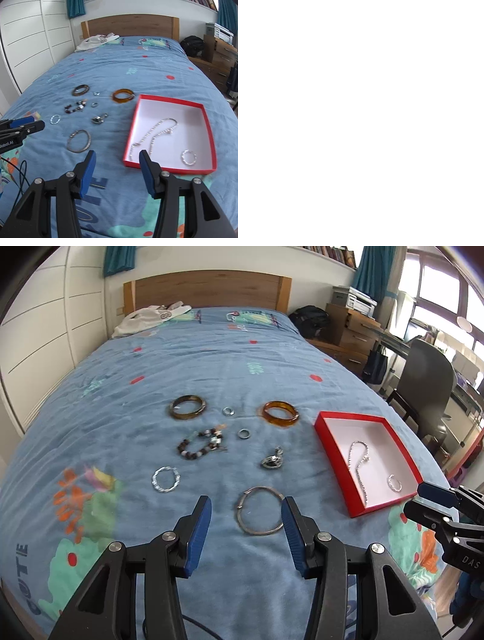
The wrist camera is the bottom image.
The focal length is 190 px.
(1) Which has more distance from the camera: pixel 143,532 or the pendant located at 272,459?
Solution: The pendant located at 272,459.
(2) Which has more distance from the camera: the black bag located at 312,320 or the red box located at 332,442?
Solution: The black bag.
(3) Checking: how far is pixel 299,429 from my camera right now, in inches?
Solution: Approximately 13.6 inches.
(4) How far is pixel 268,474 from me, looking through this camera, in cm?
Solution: Approximately 27.7 centimeters.
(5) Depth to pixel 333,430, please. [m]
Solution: Approximately 0.362 meters.
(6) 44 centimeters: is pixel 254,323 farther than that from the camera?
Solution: Yes.
